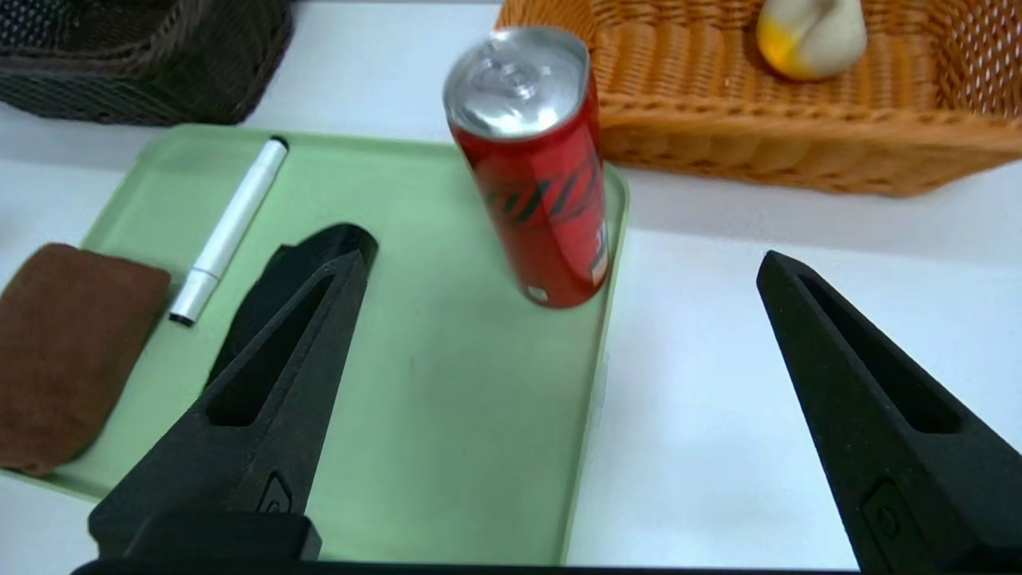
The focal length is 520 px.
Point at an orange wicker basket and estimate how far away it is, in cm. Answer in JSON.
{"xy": [889, 128], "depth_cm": 22.5}
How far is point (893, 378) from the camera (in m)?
0.083
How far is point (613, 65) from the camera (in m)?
0.369
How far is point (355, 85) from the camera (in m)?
0.421
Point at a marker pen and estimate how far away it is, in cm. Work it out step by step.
Location: (228, 232)
Endpoints: (178, 322), (282, 139)
Span in pixels = √((282 − 178)² + (322 − 139)²) = 210 px
Real span ≈ 14.9 cm
Distance from the camera = focal length × real span / span in pixels = 520 × 14.9 / 210 = 36.9 cm
